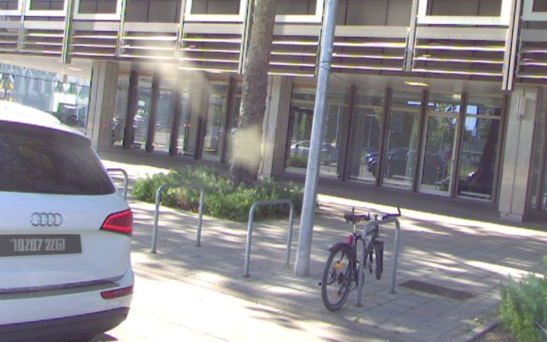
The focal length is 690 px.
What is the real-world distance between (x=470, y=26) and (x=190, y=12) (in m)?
8.65

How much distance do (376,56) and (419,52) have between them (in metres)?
1.23

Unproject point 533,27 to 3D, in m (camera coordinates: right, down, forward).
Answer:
(6.17, -3.26, 15.74)

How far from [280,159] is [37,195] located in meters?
16.9

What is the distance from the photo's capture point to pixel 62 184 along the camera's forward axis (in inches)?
161

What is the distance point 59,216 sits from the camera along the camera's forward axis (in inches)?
151

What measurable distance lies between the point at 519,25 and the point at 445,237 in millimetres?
5248

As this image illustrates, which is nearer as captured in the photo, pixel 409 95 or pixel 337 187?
pixel 337 187

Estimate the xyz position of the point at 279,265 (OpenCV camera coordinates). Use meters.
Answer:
(0.09, 1.18, 8.93)

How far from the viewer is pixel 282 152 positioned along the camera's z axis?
68.0 ft

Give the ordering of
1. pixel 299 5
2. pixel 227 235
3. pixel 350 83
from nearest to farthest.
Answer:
1. pixel 227 235
2. pixel 299 5
3. pixel 350 83

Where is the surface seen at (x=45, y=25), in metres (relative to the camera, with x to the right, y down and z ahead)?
(-7.77, -4.82, 24.21)

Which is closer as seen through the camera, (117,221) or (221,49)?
(117,221)

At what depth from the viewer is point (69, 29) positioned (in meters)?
23.4

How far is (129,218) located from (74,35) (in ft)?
67.2

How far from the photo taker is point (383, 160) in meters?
21.4

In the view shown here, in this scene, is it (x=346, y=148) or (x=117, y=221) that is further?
(x=346, y=148)

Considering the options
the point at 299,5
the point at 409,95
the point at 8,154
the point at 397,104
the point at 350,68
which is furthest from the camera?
the point at 397,104

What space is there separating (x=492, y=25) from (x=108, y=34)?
1381 centimetres

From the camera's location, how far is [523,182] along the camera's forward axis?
1617cm

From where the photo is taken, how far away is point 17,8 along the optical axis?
24.9 metres

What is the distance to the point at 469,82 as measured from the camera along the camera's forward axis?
1689 centimetres

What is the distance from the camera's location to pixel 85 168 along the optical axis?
14.3ft
